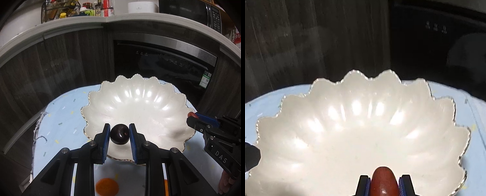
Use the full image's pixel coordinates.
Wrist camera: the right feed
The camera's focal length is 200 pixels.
In the actual world, the spot at pixel (281, 121) is how far from the reddish-brown oval date at (385, 193) (millimeters)? Use a full sentence. -> A straight line from the spot at pixel (281, 121) to the reddish-brown oval date at (385, 193) would be 245 mm long.
Please report the distance between the lens and the spot at pixel (262, 109). (Unit: millimeters) Use a full sentence. -> Measured from the camera, the spot at pixel (262, 109) is 420 mm away.
Find the depth of the reddish-brown oval date at (385, 193). (Unit: millimeters) Use a full sentence. -> The reddish-brown oval date at (385, 193) has a depth from the camera of 101 mm.
How far back from the lens is the spot at pixel (388, 176) (millimeters)? Use a full sentence. -> From the viewpoint of this photo, the spot at pixel (388, 176) is 111 mm away.
